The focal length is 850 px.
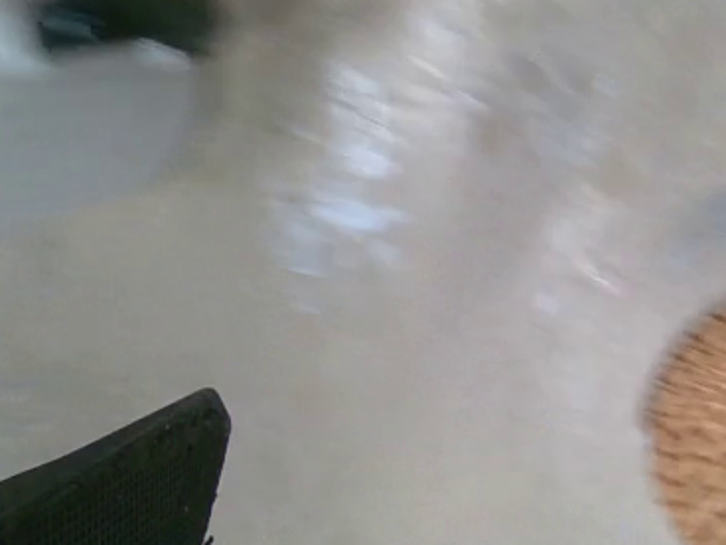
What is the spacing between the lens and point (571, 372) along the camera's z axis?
0.251 meters

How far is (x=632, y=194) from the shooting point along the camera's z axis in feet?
0.752

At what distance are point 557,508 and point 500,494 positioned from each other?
1.9 centimetres

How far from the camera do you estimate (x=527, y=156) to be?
23.9cm

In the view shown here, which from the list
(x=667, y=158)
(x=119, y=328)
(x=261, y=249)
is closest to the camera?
(x=667, y=158)

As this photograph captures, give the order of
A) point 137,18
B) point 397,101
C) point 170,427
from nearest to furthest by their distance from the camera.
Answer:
point 170,427 < point 137,18 < point 397,101

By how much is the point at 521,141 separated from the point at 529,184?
13 millimetres

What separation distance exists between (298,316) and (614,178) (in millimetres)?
113

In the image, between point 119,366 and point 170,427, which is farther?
point 119,366

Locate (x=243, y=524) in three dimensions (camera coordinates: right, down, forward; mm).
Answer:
(-41, 90, 318)

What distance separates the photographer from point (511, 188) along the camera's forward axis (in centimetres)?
24.4

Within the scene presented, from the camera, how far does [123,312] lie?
31.4 centimetres

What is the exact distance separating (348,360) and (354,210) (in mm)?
50

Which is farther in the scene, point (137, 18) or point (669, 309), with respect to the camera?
point (669, 309)

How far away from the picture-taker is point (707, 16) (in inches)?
8.21

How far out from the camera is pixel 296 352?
11.39 inches

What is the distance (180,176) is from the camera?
290mm

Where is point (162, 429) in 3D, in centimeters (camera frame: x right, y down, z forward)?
(-2.8, 2.3, 13.1)

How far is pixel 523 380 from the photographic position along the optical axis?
258 mm

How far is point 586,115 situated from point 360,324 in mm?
99

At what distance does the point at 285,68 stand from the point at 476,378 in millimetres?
111

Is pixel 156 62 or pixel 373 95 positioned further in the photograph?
pixel 373 95

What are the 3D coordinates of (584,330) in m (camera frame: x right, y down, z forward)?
(0.066, 0.017, 0.245)
